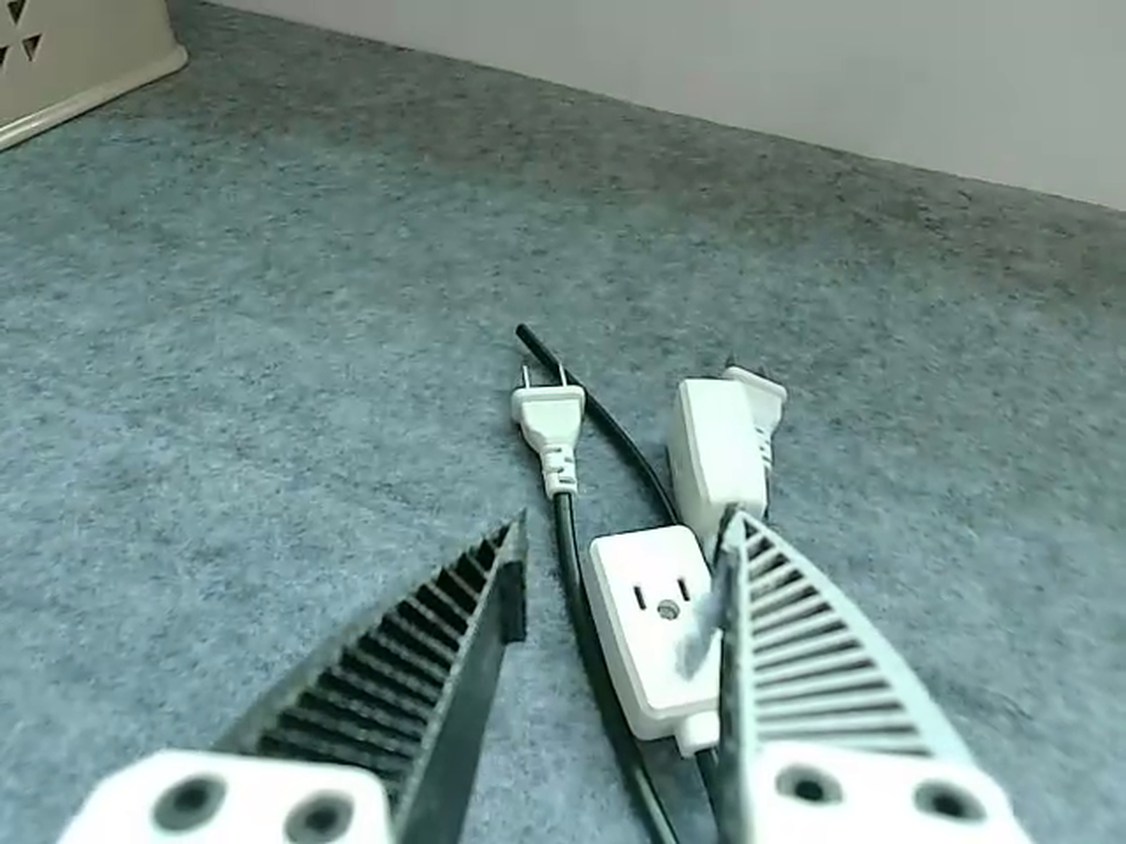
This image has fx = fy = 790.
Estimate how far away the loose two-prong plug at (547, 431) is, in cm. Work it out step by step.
Actual size ~ 1.7 cm
Edge pixels: (523, 431), (579, 431)
Size in the image = 579 - 523 = 56 px
Depth = focal length * actual size / size in the image = 790 * 1.7 / 56 = 24.0 cm
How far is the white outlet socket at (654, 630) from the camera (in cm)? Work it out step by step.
Actual size ~ 4.9 cm
Edge pixels: (637, 531), (672, 734)
Size in the image = sqrt((672 - 637)**2 + (734 - 531)**2) = 206 px
Depth = focal length * actual size / size in the image = 790 * 4.9 / 206 = 18.8 cm
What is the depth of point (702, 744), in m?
0.170
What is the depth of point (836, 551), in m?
0.231
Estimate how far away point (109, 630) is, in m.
0.194
